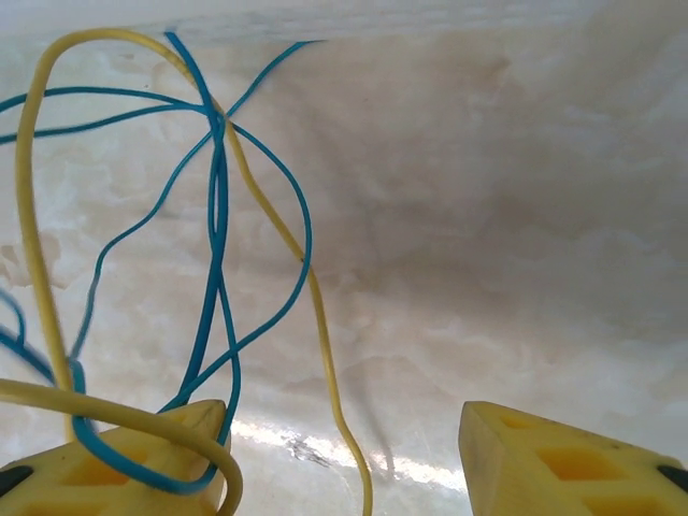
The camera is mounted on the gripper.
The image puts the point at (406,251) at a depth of 15.0 cm.
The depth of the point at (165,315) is 18.1 cm.
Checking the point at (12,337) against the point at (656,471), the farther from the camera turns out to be the point at (12,337).
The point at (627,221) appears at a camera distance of 12.9 cm.
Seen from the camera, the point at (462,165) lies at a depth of 14.3 cm.
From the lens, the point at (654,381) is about 12.8 cm away.
